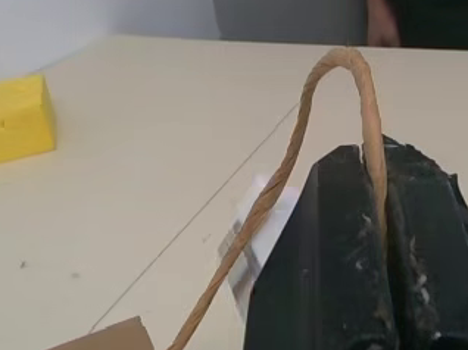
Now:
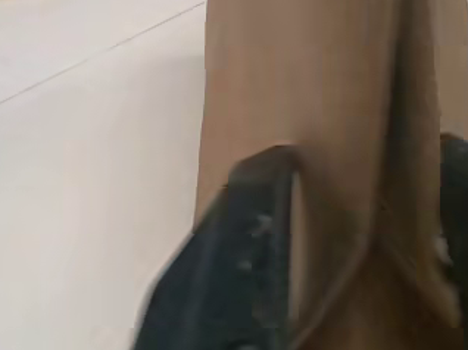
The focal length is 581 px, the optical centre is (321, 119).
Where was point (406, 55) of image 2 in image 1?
moved
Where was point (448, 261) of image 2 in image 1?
on the gripper
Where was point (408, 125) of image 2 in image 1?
moved
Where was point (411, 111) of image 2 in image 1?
moved
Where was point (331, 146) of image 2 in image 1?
out of view
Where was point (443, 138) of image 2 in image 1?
on the gripper
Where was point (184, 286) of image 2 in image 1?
on the gripper
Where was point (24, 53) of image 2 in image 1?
out of view
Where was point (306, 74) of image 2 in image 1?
out of view
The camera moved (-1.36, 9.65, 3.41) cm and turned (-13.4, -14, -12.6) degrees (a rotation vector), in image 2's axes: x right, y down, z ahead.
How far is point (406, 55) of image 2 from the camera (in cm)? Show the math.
Match in image 1: it moved, so can't triangulate
Depth: about 7.5 cm
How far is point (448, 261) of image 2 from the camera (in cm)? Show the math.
Match in image 1: it moves with the camera, so can't triangulate
Depth: about 7.9 cm
